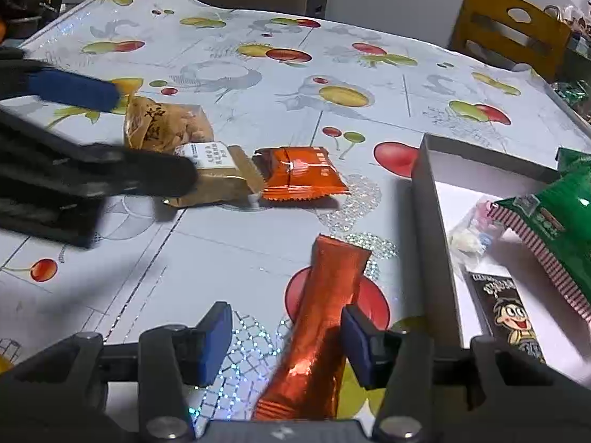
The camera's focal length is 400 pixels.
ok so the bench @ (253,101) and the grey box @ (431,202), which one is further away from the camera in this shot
bench
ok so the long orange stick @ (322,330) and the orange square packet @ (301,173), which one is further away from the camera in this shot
orange square packet
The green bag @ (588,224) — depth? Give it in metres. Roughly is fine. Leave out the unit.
0.18
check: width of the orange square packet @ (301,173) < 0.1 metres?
yes
